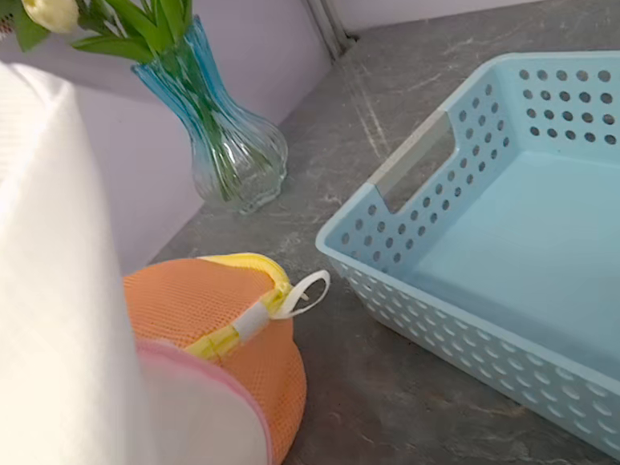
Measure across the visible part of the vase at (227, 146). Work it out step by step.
Actual size ≈ 18.9 cm
Endpoints: (161, 54), (267, 202)
Apparent size = √((267 − 161)² + (202 − 54)²) = 182 px
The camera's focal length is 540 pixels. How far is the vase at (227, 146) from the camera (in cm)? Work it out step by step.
Depth = focal length × actual size ÷ apparent size = 540 × 18.9 ÷ 182 = 56.1 cm
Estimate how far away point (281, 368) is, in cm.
37.6
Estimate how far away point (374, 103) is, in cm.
65.2
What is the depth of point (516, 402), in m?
0.326
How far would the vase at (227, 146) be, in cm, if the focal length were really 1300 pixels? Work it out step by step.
Depth = focal length × actual size ÷ apparent size = 1300 × 18.9 ÷ 182 = 135.0 cm
